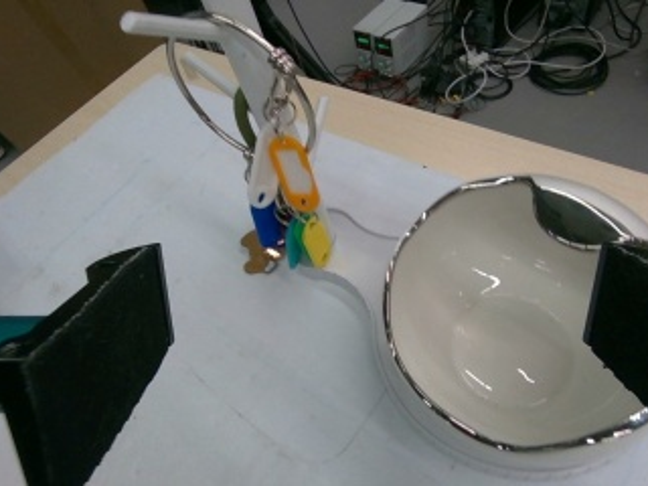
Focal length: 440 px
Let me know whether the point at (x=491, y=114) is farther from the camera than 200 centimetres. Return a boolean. false
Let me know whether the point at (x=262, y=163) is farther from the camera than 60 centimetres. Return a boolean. false
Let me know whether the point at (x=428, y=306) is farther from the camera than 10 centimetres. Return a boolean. true
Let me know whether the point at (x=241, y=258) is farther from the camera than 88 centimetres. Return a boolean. false
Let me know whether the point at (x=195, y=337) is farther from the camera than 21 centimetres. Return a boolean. true
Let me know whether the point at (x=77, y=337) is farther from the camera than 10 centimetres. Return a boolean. false
